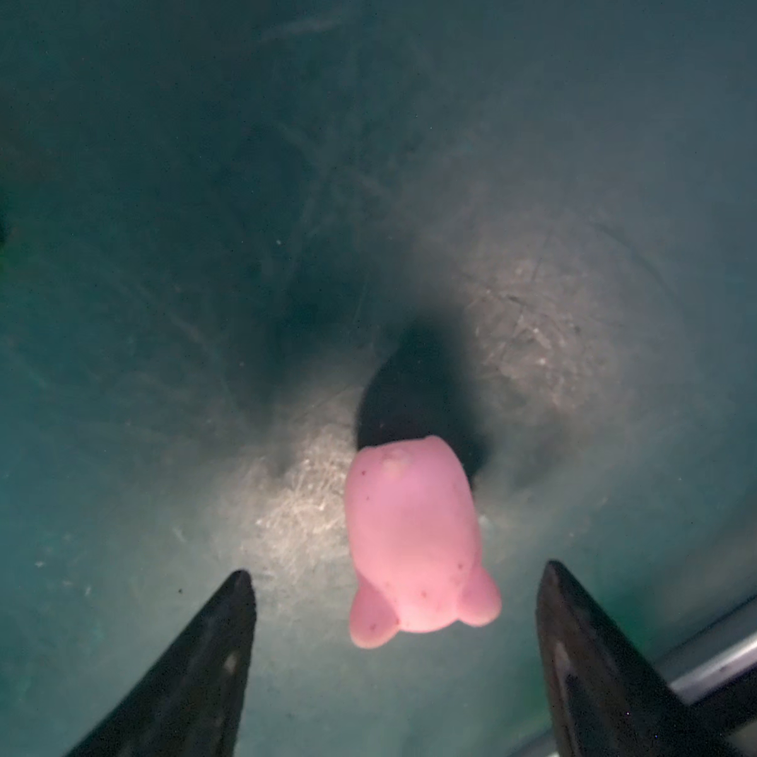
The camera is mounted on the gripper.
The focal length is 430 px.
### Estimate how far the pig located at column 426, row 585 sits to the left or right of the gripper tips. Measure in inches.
0.4 right

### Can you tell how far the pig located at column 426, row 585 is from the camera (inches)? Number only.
3.4

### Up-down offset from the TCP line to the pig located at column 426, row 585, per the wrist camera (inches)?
0.3 up

